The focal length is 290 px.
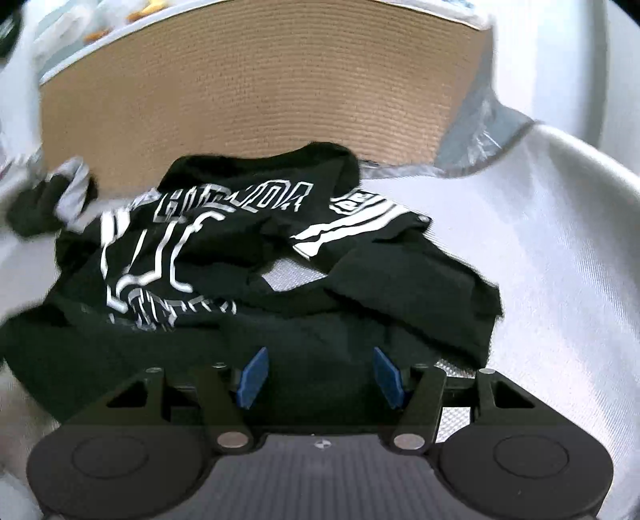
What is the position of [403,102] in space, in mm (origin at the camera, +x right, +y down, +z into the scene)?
(137, -264, 402)

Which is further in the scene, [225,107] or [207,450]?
[225,107]

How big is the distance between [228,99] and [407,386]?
499 millimetres

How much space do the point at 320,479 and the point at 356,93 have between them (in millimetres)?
480

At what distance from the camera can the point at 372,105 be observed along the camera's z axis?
41.3cm

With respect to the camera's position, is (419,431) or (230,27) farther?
(230,27)

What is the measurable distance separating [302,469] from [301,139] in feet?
1.601

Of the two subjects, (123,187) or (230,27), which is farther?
(123,187)

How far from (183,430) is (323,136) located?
475 millimetres

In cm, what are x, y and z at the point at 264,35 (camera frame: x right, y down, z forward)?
(-7.8, -36.5, 35.6)

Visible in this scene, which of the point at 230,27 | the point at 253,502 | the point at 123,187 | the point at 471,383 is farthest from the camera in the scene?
the point at 123,187

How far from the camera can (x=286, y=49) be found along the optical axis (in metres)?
0.370

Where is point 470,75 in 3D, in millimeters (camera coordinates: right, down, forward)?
(248, -315, 360)

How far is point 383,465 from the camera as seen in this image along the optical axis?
0.046 meters

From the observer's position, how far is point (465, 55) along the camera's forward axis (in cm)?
34.1

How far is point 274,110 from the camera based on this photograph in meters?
0.434

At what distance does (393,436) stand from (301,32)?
496 millimetres

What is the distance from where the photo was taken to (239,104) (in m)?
0.431

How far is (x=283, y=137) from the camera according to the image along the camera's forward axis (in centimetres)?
46.5

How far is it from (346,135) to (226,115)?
7.99 inches

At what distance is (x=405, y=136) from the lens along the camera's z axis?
432 mm

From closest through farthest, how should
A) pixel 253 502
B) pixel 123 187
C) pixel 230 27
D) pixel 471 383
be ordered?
pixel 253 502 → pixel 471 383 → pixel 230 27 → pixel 123 187

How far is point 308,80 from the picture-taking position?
0.399m
